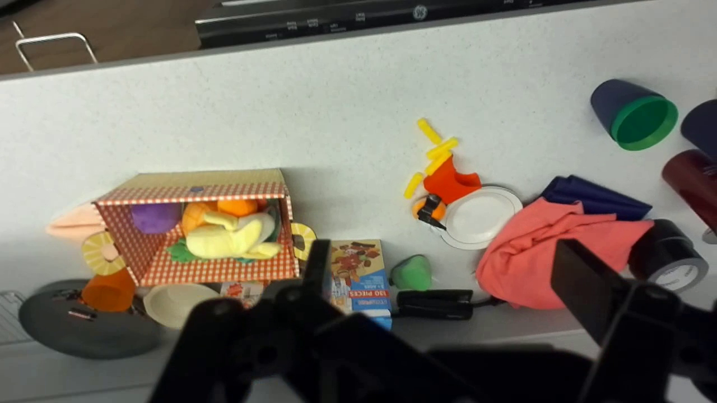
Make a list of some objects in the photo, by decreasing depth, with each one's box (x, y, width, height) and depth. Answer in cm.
1. white plate: [143, 284, 76, 45], 83.9 cm
2. black frying pan: [18, 280, 143, 79], 83.3 cm
3. white plate: [436, 186, 87, 64], 76.0 cm
4. coral pink cloth: [476, 198, 178, 112], 75.8 cm
5. black tape roll: [628, 219, 81, 73], 73.9 cm
6. yellow toy french fry: [404, 172, 20, 27], 69.3 cm
7. red checkered box: [95, 169, 204, 117], 67.5 cm
8. yellow toy french fry: [426, 138, 33, 22], 65.9 cm
9. yellow toy french fry: [417, 118, 26, 27], 62.9 cm
10. purple toy fruit: [131, 203, 50, 31], 60.5 cm
11. dark blue cup: [590, 79, 88, 72], 57.2 cm

